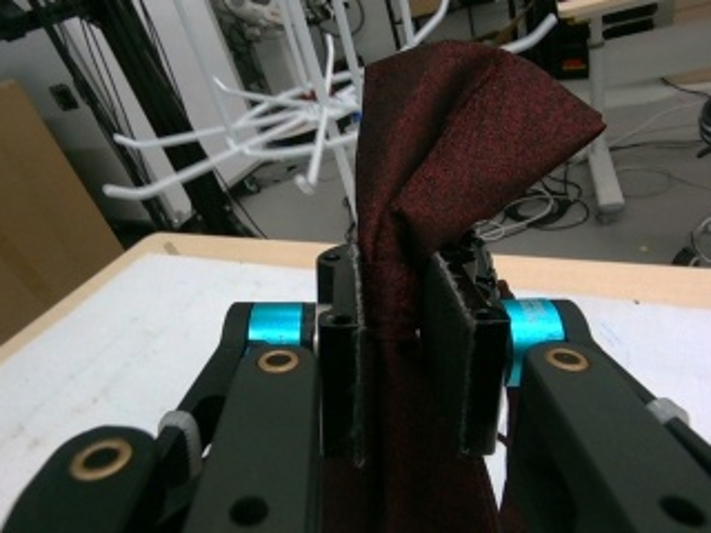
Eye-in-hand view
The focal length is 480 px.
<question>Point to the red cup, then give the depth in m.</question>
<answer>Red cup not visible</answer>
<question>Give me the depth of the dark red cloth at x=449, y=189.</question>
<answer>0.10 m</answer>
